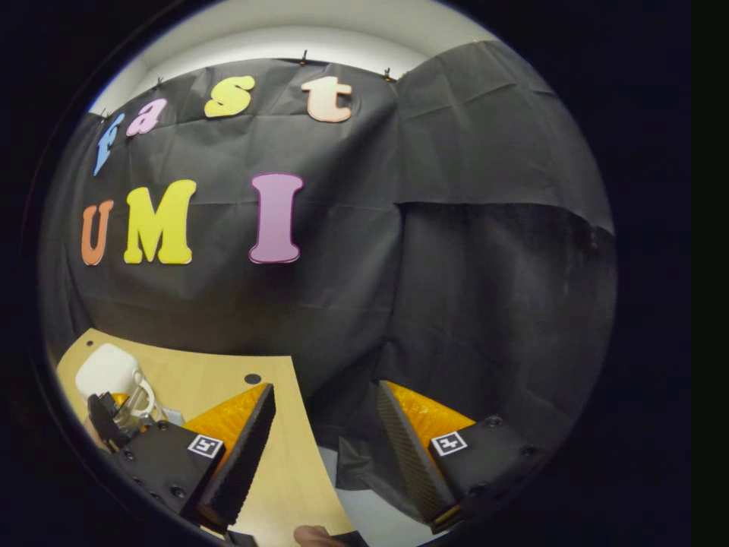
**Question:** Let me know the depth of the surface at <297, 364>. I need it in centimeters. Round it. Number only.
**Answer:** 86

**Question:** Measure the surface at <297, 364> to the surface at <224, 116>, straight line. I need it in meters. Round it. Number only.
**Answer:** 1.06

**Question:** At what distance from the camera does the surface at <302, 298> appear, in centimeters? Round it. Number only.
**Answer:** 81

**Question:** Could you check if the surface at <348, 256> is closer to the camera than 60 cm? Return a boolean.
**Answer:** False

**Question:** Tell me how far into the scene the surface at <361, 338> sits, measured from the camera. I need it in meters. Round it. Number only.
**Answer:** 0.95

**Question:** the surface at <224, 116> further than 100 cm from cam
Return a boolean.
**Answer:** False

